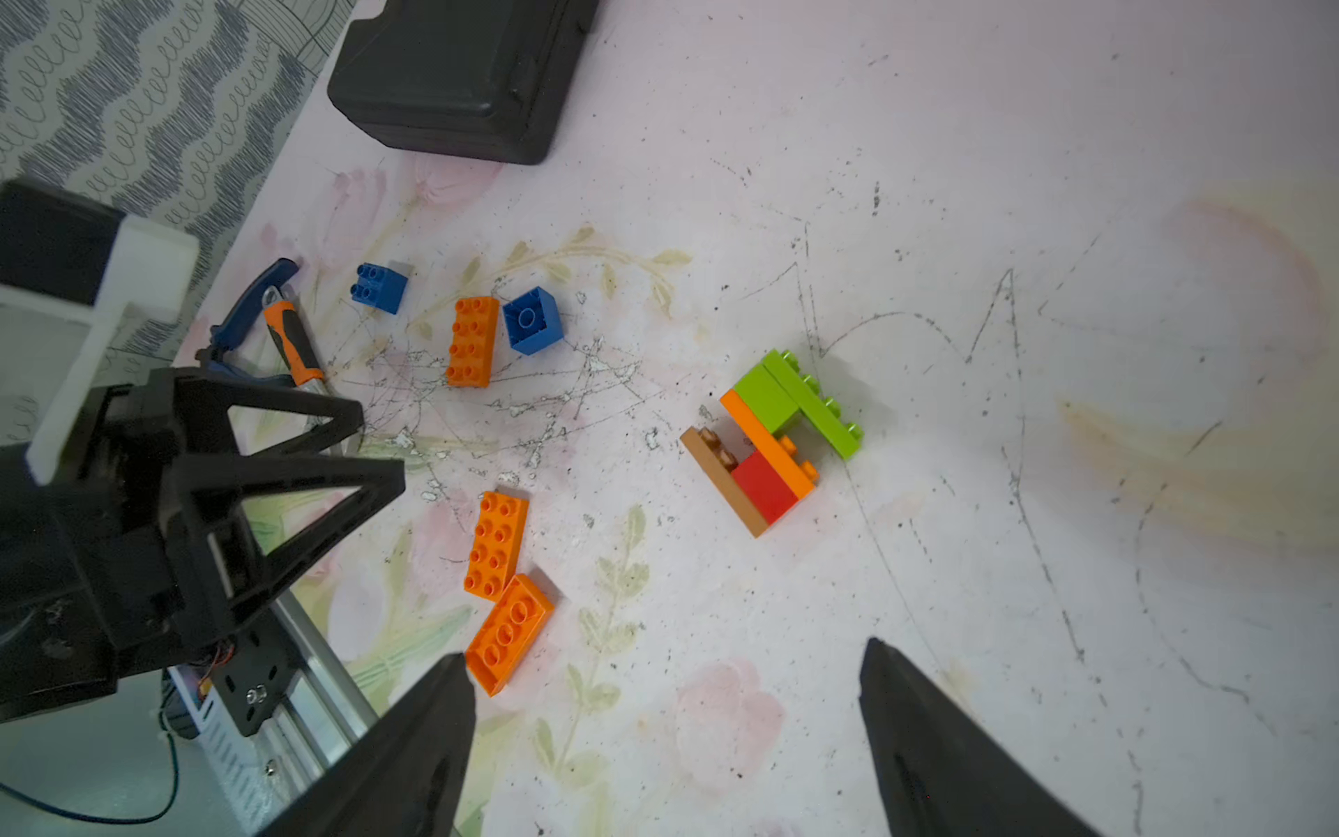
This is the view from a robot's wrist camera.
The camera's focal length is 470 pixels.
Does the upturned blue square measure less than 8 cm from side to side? Yes
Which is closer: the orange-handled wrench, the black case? The black case
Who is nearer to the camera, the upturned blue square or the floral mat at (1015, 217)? The floral mat
